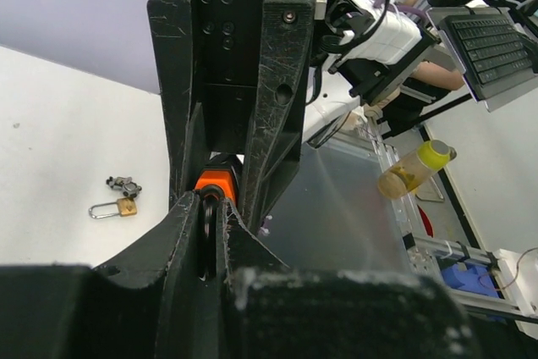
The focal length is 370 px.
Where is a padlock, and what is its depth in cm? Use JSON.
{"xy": [124, 202], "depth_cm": 61.1}
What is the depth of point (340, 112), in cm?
53.4
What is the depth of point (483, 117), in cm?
238.1
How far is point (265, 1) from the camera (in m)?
0.157
